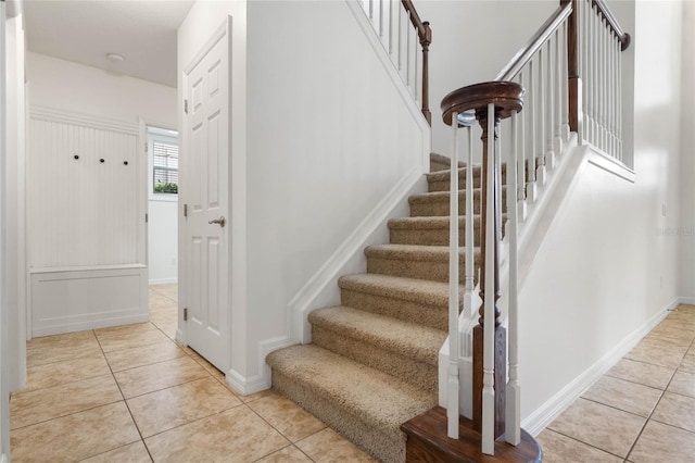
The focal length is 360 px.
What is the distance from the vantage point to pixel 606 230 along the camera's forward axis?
7.04 ft

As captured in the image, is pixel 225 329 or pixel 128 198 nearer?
pixel 225 329

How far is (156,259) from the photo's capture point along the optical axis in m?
5.82

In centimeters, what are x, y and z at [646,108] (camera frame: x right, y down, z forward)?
(242, -100, 292)

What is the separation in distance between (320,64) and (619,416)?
2.38 meters

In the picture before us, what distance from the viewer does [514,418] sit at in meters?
1.15

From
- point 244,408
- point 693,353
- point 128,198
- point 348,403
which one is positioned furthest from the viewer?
point 128,198

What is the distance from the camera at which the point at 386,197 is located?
8.70ft

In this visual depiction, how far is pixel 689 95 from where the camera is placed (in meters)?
4.05

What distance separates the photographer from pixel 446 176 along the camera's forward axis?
9.11 feet

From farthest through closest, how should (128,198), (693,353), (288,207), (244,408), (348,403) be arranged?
(128,198) → (693,353) → (288,207) → (244,408) → (348,403)

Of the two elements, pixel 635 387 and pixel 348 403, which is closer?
pixel 348 403

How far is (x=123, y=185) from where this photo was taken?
3488 mm

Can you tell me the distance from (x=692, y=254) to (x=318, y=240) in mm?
4442

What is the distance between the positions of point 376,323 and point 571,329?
941 mm

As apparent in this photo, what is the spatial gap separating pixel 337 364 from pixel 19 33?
247 centimetres

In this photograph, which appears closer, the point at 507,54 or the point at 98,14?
the point at 98,14

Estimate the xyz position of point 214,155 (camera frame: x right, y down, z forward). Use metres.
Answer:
(-0.81, -0.46, 2.21)

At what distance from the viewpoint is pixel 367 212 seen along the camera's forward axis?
8.34ft

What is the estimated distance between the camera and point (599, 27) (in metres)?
2.27

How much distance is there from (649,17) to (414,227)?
273cm

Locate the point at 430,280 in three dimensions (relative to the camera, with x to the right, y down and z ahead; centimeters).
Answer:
(47, 28, 205)

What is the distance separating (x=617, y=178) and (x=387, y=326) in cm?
184
